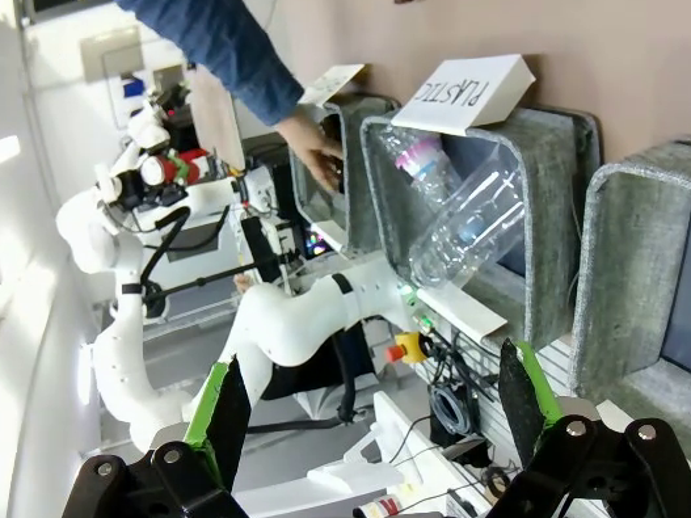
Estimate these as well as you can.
Input: From this vantage point, how far off is the spot at (89, 123) (mm)?
Output: 4999
Input: the camera and the spot at (357, 300) less than 700 millimeters apart? Return a boolean.
Output: false
Input: what is distance of the spot at (497, 439) to the camera
Use mm.
Output: 945
Input: At what distance from the camera does the spot at (477, 504) appear (mm)?
Output: 878
Input: How far is the spot at (477, 504) to the spot at (497, 439) (mm)?
Output: 148
